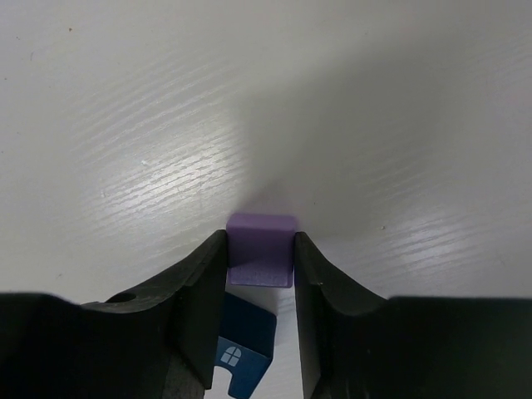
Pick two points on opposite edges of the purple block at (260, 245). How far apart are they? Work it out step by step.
Real size ≈ 3.2 cm
Edge pixels: (258, 285), (262, 214)
Apparent size = √((262 - 258)² + (285 - 214)²) = 71 px
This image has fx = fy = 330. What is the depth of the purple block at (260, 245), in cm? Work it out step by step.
Distance from the camera = focal length × real size / apparent size = 330 × 3.2 / 71 = 14.9 cm
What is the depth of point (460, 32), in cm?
12.4
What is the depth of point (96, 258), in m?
0.166
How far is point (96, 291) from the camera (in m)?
0.172
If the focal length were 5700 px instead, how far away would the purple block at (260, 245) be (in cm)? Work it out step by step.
Distance from the camera = focal length × real size / apparent size = 5700 × 3.2 / 71 = 256.9 cm
